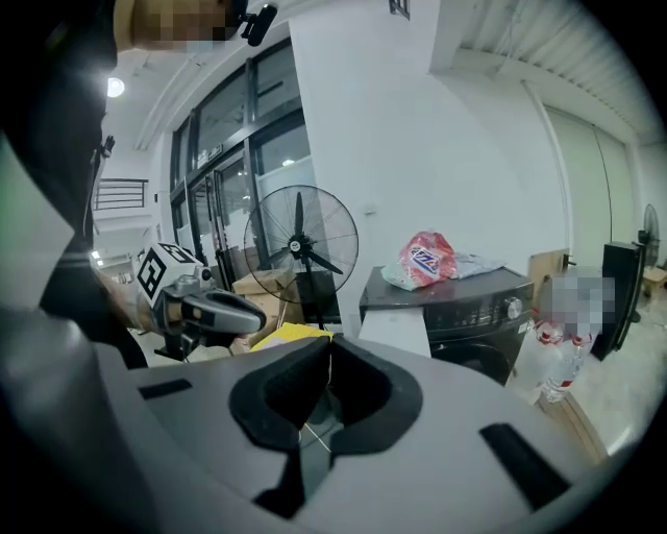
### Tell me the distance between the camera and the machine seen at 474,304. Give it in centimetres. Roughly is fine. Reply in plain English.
In this image, the depth of the machine seen at 474,304 is roughly 35 cm.

